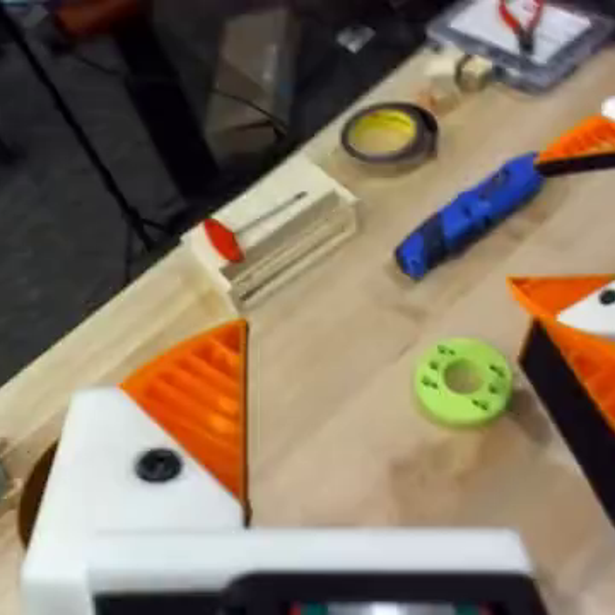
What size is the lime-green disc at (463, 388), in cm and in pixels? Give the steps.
Actual size ≈ 8.7 cm
Opposite edges: (463, 339), (463, 426)
Size in pixels = 426 - 339 = 87 px
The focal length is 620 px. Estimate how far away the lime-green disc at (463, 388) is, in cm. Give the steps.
Distance = focal length × actual size / size in pixels = 620 × 8.7 / 87 = 62.0 cm
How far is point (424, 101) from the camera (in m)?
0.825
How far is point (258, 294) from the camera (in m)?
0.722
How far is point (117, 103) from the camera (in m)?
2.571
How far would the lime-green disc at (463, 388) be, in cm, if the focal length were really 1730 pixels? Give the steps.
Distance = focal length × actual size / size in pixels = 1730 × 8.7 / 87 = 173.0 cm
